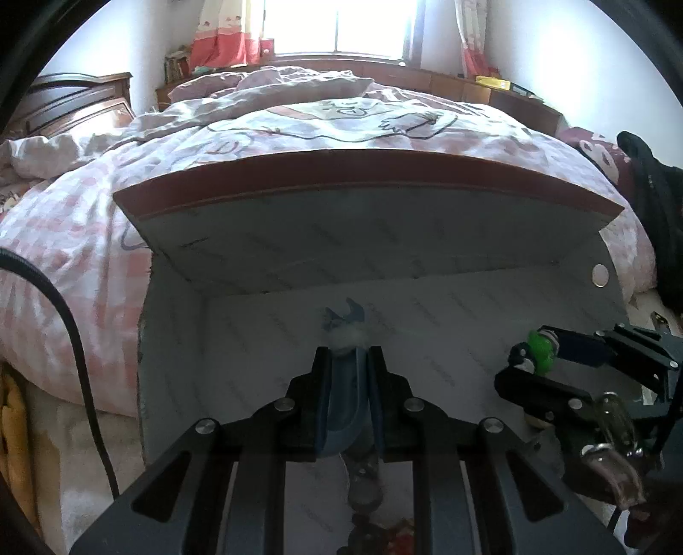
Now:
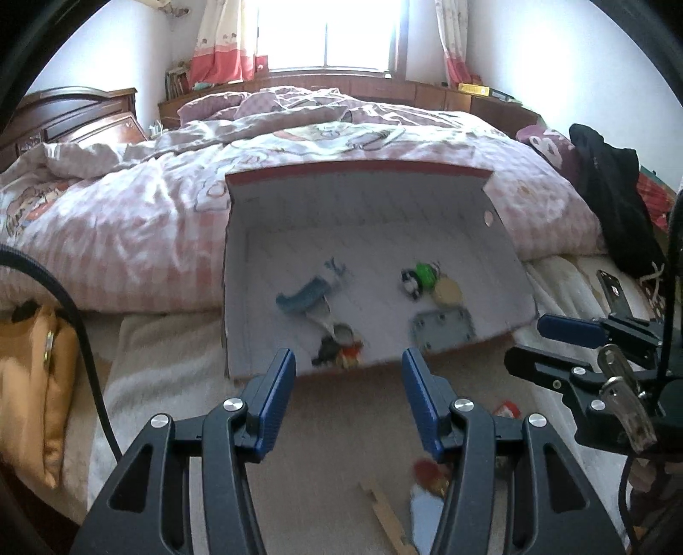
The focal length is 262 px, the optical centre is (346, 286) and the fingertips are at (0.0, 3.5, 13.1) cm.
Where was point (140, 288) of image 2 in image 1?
[61, 378]
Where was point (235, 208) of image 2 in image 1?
[160, 262]
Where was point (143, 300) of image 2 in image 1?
[70, 394]
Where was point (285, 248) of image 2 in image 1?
[272, 327]
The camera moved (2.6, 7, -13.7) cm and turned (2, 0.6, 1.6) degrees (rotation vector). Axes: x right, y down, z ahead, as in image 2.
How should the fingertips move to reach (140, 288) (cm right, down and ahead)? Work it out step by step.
Same point in image 1: (61, 378)
Lens distortion: too large to triangulate
Estimated depth ≈ 22.3 cm
Right of the camera ≈ -22.7 cm
Down from the camera ≈ 0.3 cm
From the fingertips = (right, down, depth) - fingertips = (-22.7, 0.3, 22.3) - (0.0, 3.5, 13.1) = (-22.7, -3.2, 9.2) cm
Between the fingers? no
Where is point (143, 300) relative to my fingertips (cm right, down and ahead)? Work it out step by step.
Same point in image 1: (70, 394)
Lens distortion: too large to triangulate
Estimated depth ≈ 22.7 cm
Right of the camera ≈ -22.6 cm
Down from the camera ≈ 1.6 cm
From the fingertips = (right, down, depth) - fingertips = (-22.6, 1.6, 22.7) - (0.0, 3.5, 13.1) = (-22.6, -1.9, 9.6) cm
Between the fingers? no
